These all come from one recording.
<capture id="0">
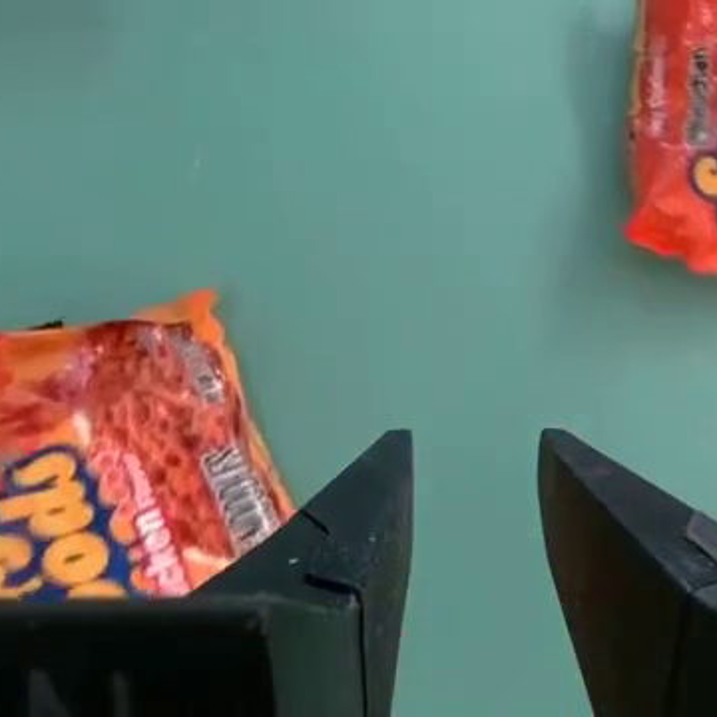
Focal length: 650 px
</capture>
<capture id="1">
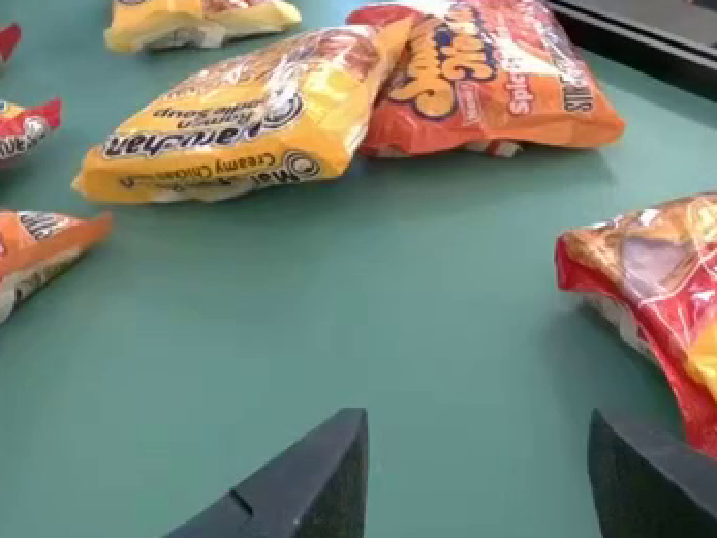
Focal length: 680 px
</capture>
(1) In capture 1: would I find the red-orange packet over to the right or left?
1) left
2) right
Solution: 2
